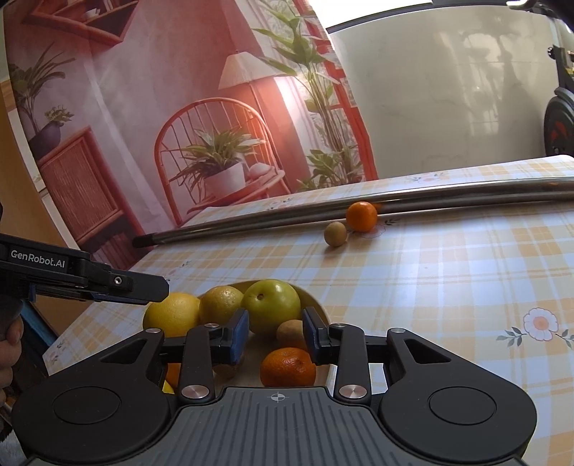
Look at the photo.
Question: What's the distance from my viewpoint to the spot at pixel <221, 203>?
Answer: 86.6 cm.

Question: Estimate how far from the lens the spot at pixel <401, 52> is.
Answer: 90.2 cm.

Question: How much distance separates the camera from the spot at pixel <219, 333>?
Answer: 10.1 cm.

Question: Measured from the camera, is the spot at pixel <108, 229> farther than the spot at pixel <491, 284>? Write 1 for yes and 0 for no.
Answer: 1

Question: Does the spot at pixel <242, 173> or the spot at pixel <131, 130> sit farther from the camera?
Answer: The spot at pixel <242, 173>.

